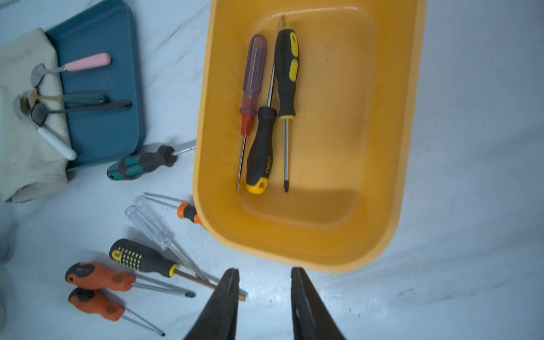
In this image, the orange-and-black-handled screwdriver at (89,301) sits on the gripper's left.
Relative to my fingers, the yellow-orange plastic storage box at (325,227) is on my right.
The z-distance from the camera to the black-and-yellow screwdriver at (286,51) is 18.9 cm.
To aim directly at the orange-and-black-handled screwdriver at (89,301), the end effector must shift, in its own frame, down.
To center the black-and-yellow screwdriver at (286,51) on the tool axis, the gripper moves 2.0 cm to the right and 10.2 cm up.
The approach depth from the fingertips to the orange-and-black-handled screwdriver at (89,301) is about 10.0 cm.
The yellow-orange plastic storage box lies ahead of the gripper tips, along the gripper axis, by 9.1 cm.
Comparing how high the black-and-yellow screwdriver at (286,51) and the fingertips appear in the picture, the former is higher.
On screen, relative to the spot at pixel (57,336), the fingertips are higher.
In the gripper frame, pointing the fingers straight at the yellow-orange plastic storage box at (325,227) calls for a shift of 6.3 cm to the right and 5.1 cm down.
